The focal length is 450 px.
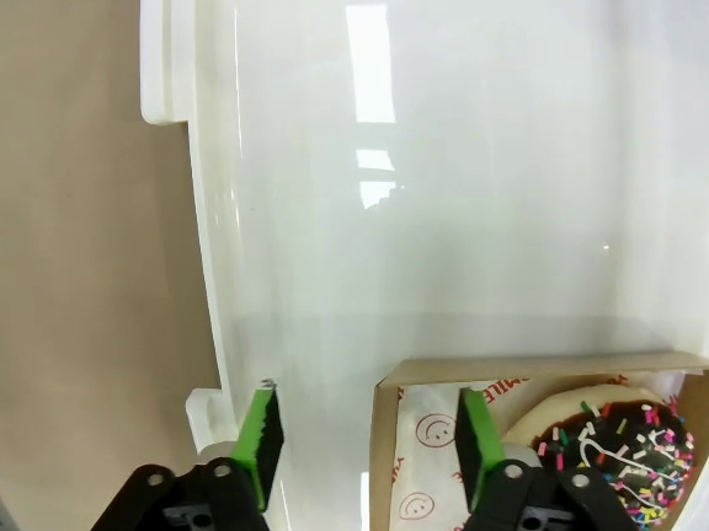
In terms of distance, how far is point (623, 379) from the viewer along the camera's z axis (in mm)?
154

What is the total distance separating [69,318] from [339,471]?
0.486 ft

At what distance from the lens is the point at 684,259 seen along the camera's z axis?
0.480 feet

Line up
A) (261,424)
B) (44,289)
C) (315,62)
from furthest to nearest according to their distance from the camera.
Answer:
(44,289) > (315,62) > (261,424)

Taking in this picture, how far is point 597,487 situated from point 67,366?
233 millimetres

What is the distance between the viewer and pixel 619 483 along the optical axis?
5.16 inches

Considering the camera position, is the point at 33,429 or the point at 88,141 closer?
the point at 88,141

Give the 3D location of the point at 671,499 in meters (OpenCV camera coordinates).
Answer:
(0.132, 0.096, 0.133)

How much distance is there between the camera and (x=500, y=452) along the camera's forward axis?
3.87 inches

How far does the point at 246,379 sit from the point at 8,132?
16.8 cm

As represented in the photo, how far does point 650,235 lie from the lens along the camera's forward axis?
0.146m

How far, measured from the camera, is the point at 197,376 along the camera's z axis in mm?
185

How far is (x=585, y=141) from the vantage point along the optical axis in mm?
140

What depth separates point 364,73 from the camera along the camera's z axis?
143 millimetres

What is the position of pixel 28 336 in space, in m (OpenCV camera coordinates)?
(-0.174, 0.036, 0.192)

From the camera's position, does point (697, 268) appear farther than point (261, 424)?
Yes

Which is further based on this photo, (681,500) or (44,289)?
(44,289)

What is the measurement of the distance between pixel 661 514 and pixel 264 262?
0.648 ft

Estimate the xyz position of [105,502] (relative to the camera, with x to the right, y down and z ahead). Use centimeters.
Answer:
(-15.7, 14.7, 22.1)

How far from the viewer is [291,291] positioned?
166mm

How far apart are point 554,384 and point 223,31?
182 millimetres

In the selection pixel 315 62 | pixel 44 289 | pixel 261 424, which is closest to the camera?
pixel 261 424

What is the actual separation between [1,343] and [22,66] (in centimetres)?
15.2
